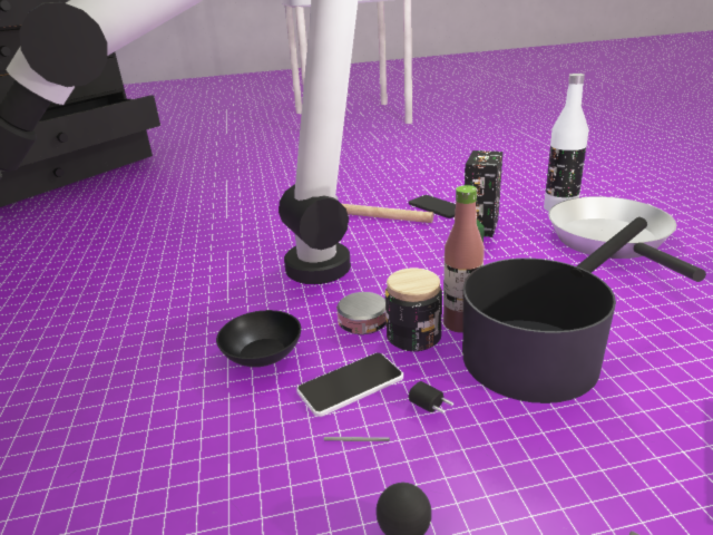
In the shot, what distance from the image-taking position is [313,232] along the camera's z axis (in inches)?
39.24

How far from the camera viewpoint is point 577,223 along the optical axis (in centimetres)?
120.8

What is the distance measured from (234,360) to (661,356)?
0.619 meters

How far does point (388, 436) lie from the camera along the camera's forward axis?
69.1 cm

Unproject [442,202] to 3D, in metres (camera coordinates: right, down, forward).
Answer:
(0.213, -0.161, 1.354)

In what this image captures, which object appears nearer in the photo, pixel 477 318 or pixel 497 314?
pixel 477 318

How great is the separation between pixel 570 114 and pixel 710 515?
33.54 inches

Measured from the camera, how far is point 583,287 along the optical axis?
80.9 centimetres

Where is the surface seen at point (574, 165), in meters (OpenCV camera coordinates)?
(0.481, -0.225, 1.214)

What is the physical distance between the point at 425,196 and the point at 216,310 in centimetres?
64.4

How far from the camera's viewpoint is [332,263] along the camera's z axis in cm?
104.0

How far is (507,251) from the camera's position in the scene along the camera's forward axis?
3.671ft

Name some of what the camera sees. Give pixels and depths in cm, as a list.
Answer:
- ball (403, 509): 53.4 cm
- can (361, 313): 88.0 cm
- pan (609, 222): 120.4 cm
- phone (435, 205): 133.8 cm

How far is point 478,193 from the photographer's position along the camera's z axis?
1.145 meters

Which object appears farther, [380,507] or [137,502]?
[137,502]

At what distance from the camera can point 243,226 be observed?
4.305ft

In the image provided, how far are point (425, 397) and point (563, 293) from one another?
0.289 meters

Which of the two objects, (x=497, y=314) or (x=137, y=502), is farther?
(x=497, y=314)
